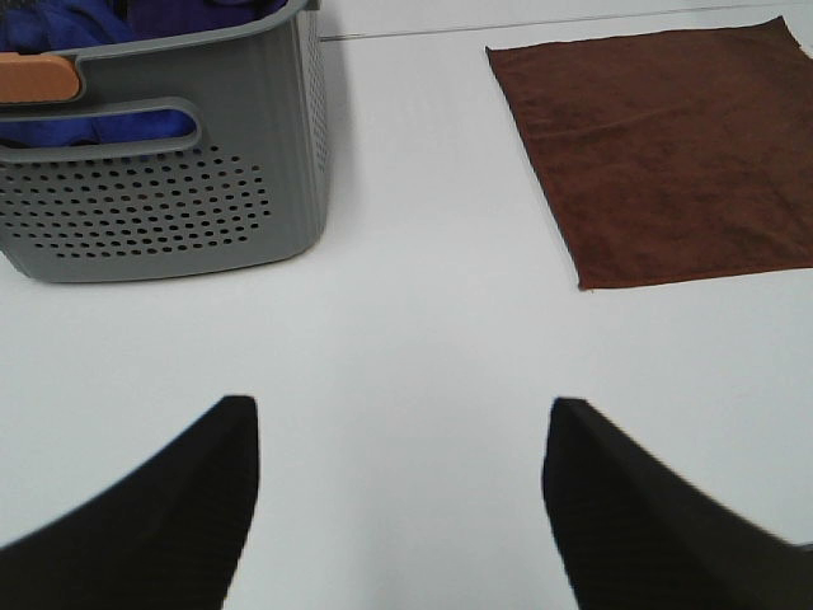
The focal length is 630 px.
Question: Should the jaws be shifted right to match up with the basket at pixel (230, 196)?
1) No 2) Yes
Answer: 1

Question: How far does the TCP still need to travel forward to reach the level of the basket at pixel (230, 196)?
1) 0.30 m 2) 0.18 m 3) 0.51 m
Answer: 1

